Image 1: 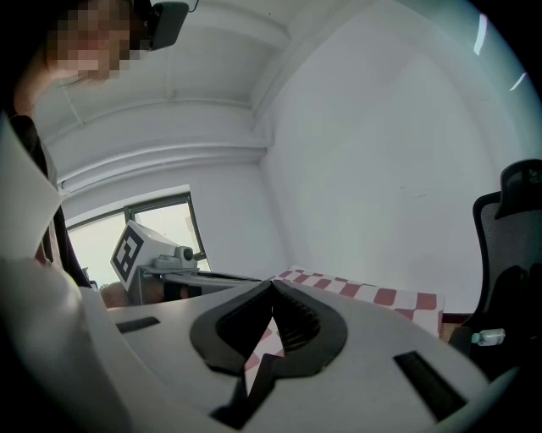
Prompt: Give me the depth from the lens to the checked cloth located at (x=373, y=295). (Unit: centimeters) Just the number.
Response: 33.5

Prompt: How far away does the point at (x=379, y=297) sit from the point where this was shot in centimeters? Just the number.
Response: 31.4

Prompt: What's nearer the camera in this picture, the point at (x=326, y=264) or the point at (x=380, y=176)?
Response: point at (x=380, y=176)

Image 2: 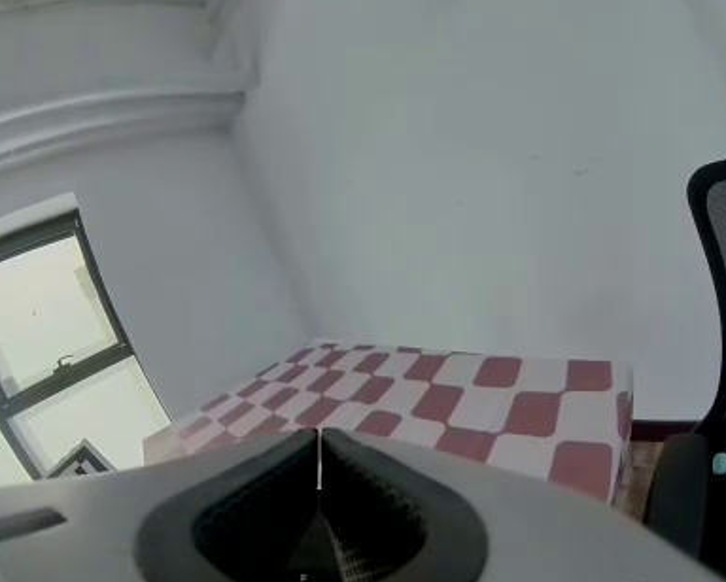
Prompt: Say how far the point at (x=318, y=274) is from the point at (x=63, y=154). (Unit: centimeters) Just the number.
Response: 163.9

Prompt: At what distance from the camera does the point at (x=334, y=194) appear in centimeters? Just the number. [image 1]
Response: 102.2

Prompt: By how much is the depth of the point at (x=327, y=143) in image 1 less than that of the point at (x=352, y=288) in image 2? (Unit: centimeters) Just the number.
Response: 56.7

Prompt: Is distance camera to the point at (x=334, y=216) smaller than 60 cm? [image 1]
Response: no

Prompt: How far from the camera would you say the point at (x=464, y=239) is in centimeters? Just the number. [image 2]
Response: 102.1

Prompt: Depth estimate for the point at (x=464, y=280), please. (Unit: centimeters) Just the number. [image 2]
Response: 108.6

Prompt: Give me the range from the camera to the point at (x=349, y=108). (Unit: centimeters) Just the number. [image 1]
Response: 68.3

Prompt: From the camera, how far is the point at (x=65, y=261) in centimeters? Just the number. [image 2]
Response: 119.8

